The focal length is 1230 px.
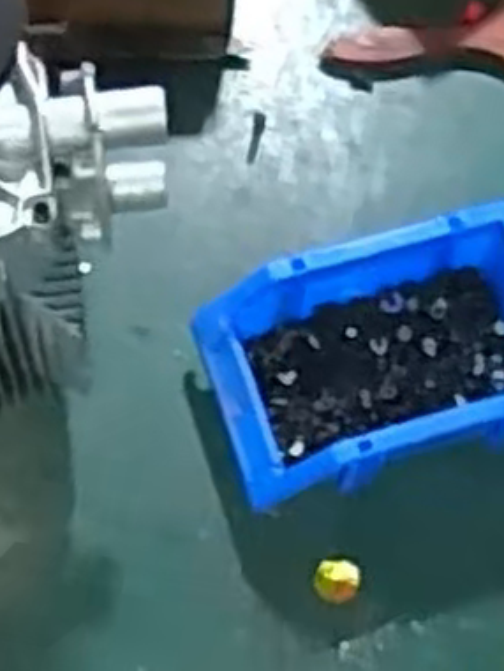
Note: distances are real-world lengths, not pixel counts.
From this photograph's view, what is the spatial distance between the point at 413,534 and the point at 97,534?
171mm

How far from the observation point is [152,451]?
0.682 m

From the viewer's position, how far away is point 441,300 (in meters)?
0.696

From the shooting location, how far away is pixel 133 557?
0.663 meters

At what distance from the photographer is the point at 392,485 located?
68.3cm

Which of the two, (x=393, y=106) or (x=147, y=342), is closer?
(x=147, y=342)

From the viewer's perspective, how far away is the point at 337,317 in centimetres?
69.5

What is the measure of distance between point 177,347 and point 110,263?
0.216 feet

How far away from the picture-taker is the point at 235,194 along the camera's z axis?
74.8 centimetres

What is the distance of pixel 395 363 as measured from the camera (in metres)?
0.687

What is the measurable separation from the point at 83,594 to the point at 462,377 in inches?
9.36

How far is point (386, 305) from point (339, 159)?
119 mm

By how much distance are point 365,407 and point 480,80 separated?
0.796 ft

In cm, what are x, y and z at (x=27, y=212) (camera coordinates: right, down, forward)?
(-8.9, -4.9, 48.1)

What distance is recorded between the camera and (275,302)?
671 millimetres

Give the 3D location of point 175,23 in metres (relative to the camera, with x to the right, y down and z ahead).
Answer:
(-0.048, -0.196, 0.768)

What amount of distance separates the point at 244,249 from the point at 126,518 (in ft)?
0.590

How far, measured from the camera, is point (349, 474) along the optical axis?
2.104 ft

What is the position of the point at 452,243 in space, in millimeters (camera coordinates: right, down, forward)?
(110, -51, 684)

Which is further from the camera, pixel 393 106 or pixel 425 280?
pixel 393 106
